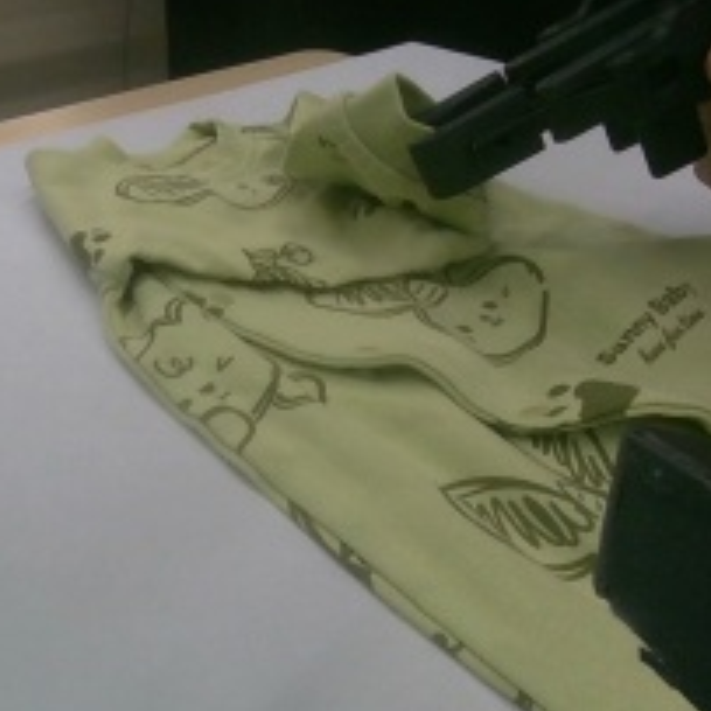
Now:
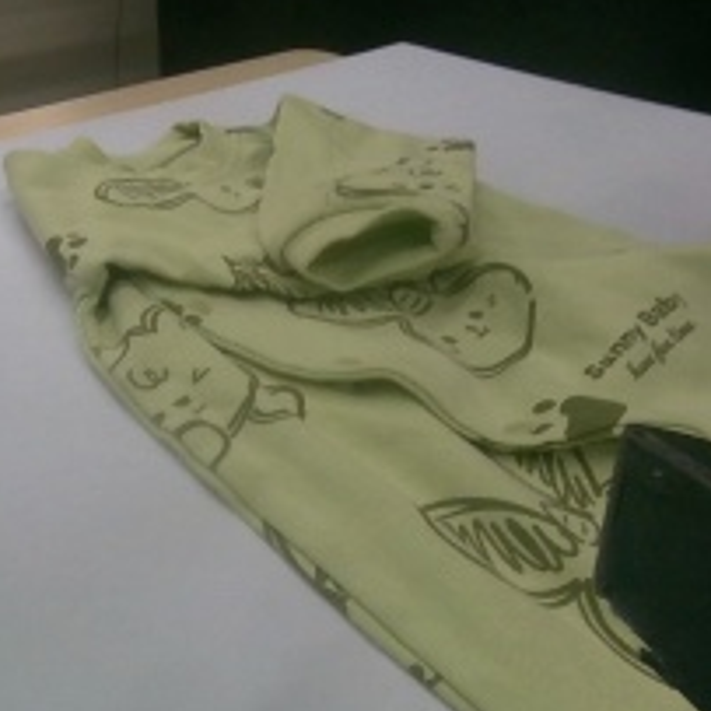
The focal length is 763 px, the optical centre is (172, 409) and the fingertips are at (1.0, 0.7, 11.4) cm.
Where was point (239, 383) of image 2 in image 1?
[262, 370]
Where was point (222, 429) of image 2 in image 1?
[246, 414]
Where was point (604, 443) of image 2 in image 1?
[615, 425]
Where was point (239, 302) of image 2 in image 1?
[260, 294]
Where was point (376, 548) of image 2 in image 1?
[399, 525]
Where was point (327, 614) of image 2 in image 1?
[352, 587]
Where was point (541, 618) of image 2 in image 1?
[559, 589]
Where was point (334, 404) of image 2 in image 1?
[355, 389]
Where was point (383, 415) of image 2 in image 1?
[403, 399]
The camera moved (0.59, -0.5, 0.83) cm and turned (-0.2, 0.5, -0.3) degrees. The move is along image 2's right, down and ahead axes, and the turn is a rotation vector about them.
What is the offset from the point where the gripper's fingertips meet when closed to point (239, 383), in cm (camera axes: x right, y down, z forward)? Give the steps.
Match in image 1: (262, 370)
Lens distortion: small
Corrected for the turn = (262, 370) rotated by (0.2, -0.5, 0.3) degrees = (255, 368)
Parallax in x = 255 - 239 = 16 px
Pixels from centre = 255 - 172 = 83 px
Depth = (focal length × move right - pixels from centre × move ahead) / parallax = (763 × 0.59 - 83 × 0.83) / 16 = (450.17 - 68.89) / 16 = 381.28 / 16 = 23.8 cm
Right of the camera = (x - centre x) × depth / focal length = (239 - 172) × 23.8 / 763 = 2.1 cm
Down from the camera = (y - centre y) × depth / focal length = (383 - 409) × 23.8 / 763 = -0.8 cm
From the fingertips = (right, down, depth) - fingertips = (2.1, -0.8, 23.8) - (1.0, 0.7, 11.4) = (1.1, -1.5, 12.4) cm
Is that point where the fingertips would close? no
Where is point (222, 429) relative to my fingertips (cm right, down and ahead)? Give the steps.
Match in image 1: (246, 414)
Lens distortion: small
Corrected for the turn = (246, 414) rotated by (0.2, -0.5, 0.3) degrees = (239, 412)
Parallax in x = 239 - 222 = 17 px
Pixels from centre = 239 - 172 = 67 px
Depth = (focal length × move right - pixels from centre × move ahead) / parallax = (763 × 0.59 - 67 × 0.83) / 17 = (450.17 - 55.61) / 17 = 394.56 / 17 = 23.2 cm
Right of the camera = (x - centre x) × depth / focal length = (222 - 172) × 23.2 / 763 = 1.5 cm
Down from the camera = (y - centre y) × depth / focal length = (429 - 409) × 23.2 / 763 = 0.6 cm
From the fingertips = (right, down, depth) - fingertips = (1.5, 0.6, 23.2) - (1.0, 0.7, 11.4) = (0.5, -0.1, 11.8) cm
Is that point where the fingertips would close? no
